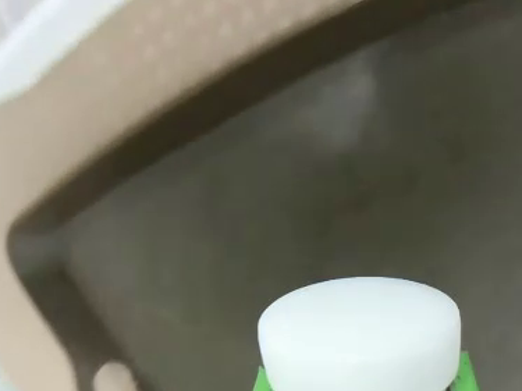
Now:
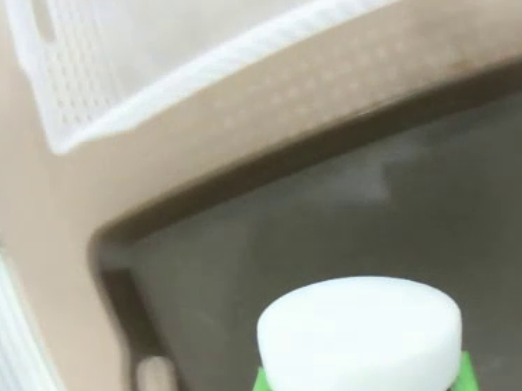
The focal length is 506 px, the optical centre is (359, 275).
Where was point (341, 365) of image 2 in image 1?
moved
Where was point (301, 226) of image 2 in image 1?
[266, 178]
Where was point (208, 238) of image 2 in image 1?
[147, 209]
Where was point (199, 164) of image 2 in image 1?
[121, 114]
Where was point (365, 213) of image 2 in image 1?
[353, 151]
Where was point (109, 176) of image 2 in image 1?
[17, 147]
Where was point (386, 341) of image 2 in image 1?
moved
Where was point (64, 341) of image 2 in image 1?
[13, 349]
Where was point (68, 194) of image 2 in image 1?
out of view
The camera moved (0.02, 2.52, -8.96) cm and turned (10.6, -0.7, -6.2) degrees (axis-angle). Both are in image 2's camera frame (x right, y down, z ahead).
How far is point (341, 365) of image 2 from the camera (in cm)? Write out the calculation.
Match in image 1: it moved, so can't triangulate
Estimated depth ≈ 11.0 cm
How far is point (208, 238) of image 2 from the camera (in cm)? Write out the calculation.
Match in image 1: (147, 209)
Lens distortion: too large to triangulate
Estimated depth ≈ 33.5 cm
